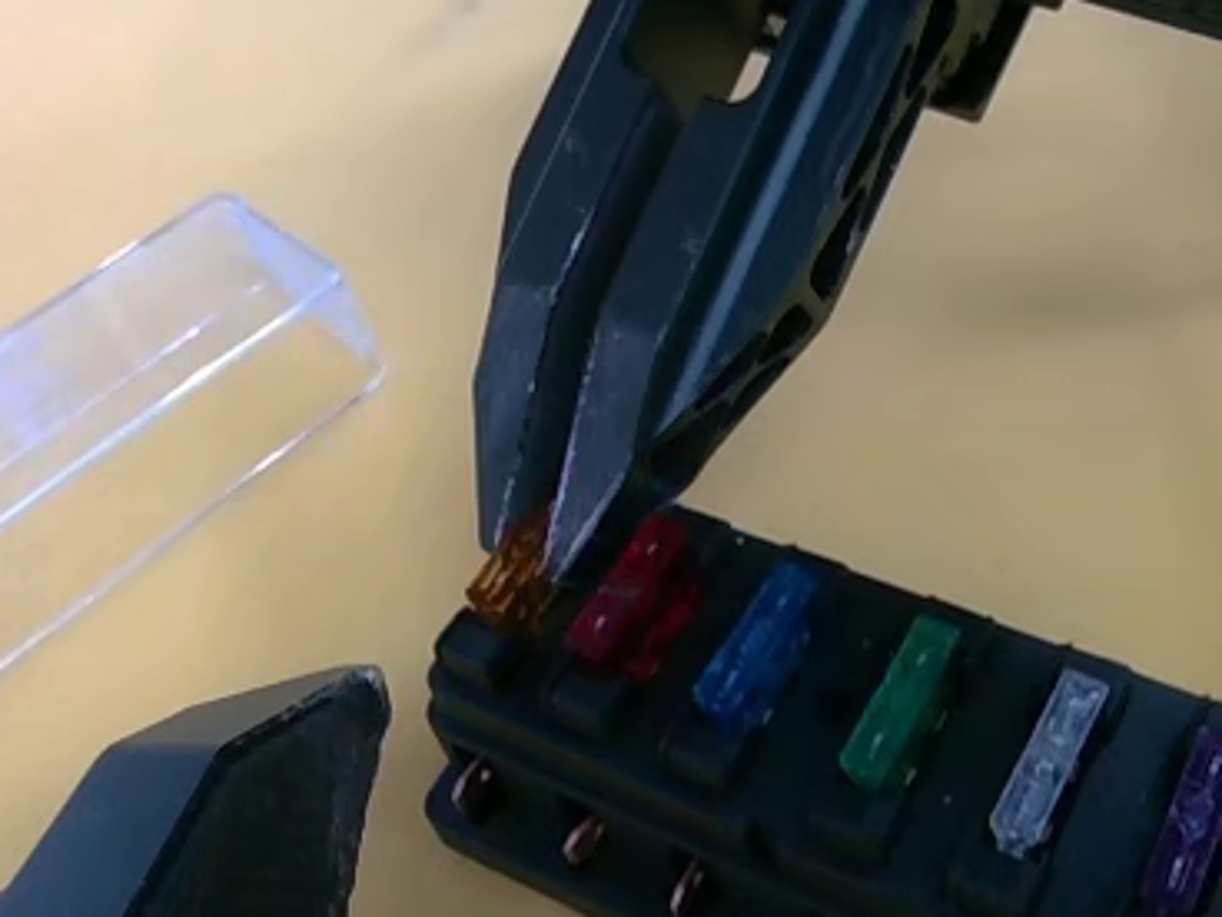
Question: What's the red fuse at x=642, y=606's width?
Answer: The red fuse at x=642, y=606: about 1.1 cm.

